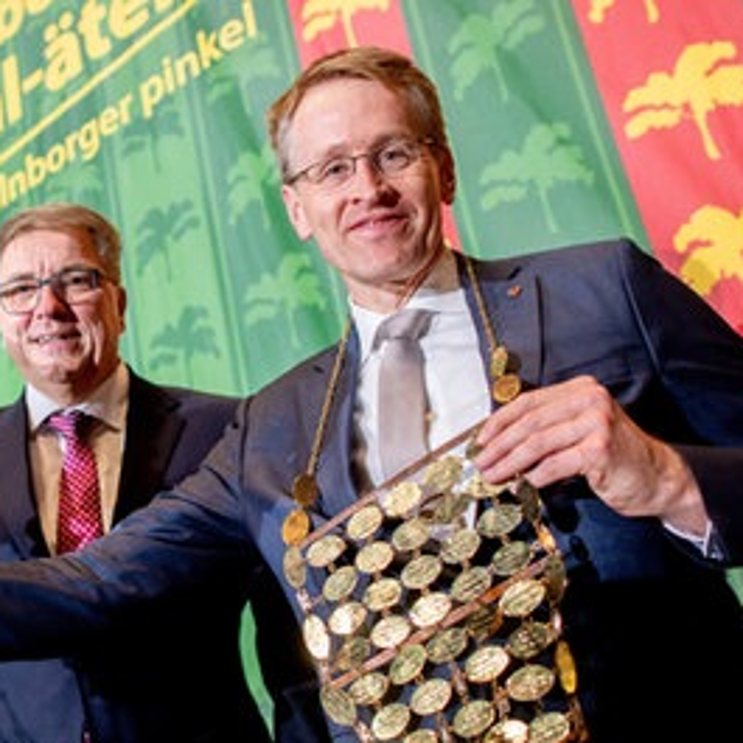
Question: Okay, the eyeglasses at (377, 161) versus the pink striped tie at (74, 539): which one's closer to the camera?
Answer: the eyeglasses

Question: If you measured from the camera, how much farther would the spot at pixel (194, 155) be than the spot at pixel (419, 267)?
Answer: 1.12 m

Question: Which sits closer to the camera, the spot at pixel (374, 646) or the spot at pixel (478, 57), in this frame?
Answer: the spot at pixel (374, 646)

